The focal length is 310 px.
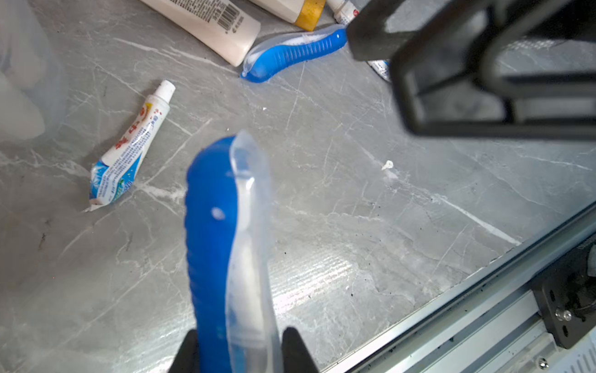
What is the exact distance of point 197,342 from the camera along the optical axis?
0.079 metres

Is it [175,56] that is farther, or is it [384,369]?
[384,369]

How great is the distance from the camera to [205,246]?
62 millimetres

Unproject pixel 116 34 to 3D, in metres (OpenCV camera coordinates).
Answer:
(-0.134, -0.106, 0.203)

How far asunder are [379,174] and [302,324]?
141mm

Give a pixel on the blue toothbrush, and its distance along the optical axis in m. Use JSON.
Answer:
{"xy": [208, 234], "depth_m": 0.062}

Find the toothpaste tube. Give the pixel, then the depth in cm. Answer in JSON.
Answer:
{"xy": [130, 149], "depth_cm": 18.7}

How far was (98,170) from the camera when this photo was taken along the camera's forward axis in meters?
0.179

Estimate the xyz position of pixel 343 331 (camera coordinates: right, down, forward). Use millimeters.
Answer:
(35, 111, 270)

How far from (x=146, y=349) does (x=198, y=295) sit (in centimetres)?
17.5

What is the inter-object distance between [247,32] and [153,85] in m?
0.080

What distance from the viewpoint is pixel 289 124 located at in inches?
10.30

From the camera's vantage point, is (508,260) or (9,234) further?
(508,260)

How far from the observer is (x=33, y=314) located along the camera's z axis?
0.560 ft

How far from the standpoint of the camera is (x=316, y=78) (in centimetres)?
27.7

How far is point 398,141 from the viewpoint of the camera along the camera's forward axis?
1.025 ft

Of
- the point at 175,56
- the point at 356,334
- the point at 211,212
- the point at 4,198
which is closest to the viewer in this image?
the point at 211,212

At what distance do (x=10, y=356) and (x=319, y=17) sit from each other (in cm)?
31.6

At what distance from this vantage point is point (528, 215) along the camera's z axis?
38.0cm
